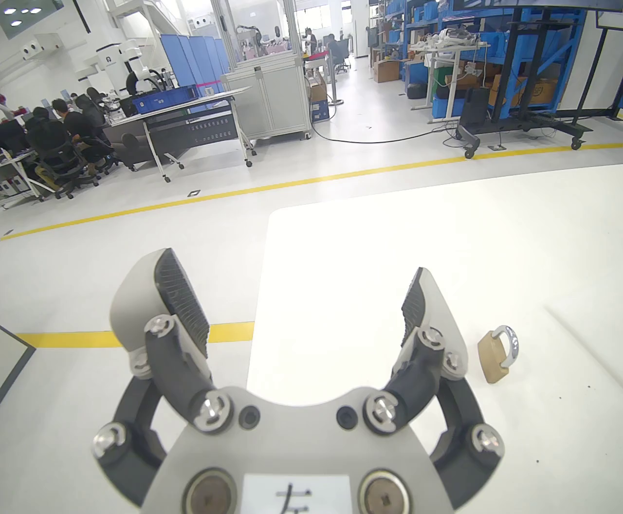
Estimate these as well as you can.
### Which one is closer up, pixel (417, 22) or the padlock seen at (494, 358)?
padlock seen at (494, 358)

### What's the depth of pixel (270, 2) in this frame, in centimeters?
226.4

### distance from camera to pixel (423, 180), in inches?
71.9

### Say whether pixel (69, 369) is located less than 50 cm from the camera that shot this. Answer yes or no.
no

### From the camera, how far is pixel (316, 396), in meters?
0.260

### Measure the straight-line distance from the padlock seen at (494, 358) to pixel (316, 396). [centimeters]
19.6

